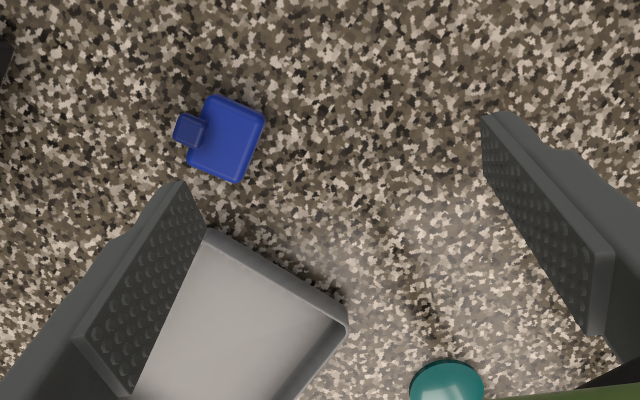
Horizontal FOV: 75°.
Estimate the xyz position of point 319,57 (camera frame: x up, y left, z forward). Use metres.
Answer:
(0.100, 0.000, 0.292)

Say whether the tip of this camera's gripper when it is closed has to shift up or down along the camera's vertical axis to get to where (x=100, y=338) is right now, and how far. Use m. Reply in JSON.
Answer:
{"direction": "down", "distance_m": 0.039}

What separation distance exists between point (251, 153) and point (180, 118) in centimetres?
5.2

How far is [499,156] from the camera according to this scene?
116 millimetres

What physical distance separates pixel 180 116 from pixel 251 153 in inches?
2.09

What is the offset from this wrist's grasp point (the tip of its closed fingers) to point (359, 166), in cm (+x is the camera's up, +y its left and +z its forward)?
(1.7, -2.6, 16.9)

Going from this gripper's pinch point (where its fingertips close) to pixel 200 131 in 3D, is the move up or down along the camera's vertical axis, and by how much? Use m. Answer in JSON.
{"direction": "up", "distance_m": 0.037}

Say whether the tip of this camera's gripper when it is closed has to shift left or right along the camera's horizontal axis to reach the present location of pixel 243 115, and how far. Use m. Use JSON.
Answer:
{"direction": "left", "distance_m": 0.056}

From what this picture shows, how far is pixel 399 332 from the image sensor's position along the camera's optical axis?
36.0 centimetres

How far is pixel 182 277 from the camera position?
13.4cm

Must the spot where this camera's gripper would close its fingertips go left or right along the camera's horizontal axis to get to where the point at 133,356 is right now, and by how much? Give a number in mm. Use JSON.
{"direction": "left", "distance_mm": 50}

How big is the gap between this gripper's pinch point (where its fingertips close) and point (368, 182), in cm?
17.6

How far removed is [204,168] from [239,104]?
51 mm

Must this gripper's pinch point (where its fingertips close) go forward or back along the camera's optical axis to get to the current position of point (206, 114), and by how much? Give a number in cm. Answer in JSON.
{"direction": "forward", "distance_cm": 13.7}

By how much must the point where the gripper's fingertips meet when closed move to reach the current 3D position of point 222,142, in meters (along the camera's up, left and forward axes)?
(0.032, 0.072, 0.143)

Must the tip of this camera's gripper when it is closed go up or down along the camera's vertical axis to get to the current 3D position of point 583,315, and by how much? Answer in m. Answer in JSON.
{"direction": "down", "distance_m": 0.031}

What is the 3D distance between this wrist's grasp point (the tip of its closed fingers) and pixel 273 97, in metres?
0.17

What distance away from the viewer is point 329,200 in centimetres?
32.4

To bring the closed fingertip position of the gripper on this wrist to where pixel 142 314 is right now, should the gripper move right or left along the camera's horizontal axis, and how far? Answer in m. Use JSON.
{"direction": "left", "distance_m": 0.051}

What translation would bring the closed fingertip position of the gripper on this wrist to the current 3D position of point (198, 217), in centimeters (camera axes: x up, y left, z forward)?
(-1.5, 4.8, 0.5)
